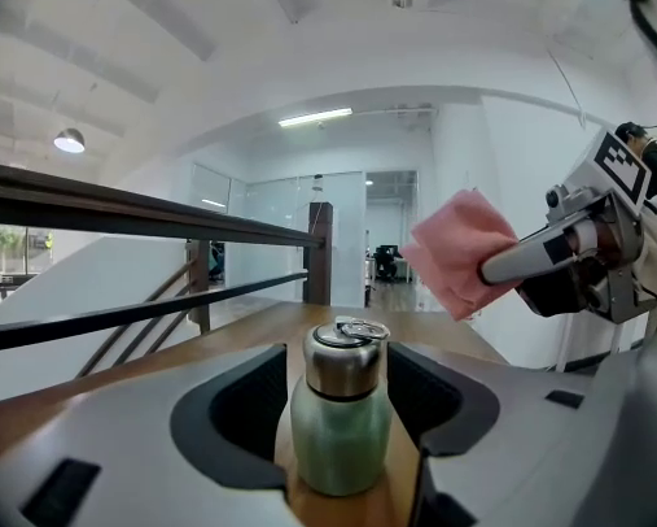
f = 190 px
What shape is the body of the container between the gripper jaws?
It's roughly cylindrical, with rounded shoulders narrowing toward the top.

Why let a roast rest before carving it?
Resting lets the juices settle back into the meat so fewer run out when you cut it.

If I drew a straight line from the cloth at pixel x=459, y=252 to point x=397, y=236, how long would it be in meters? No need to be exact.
Approximately 4.4 meters.

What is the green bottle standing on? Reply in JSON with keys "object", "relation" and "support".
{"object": "green bottle", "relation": "on", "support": "wooden surface"}

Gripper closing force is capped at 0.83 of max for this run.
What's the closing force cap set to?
0.83 of max

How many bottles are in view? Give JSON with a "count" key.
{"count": 1}

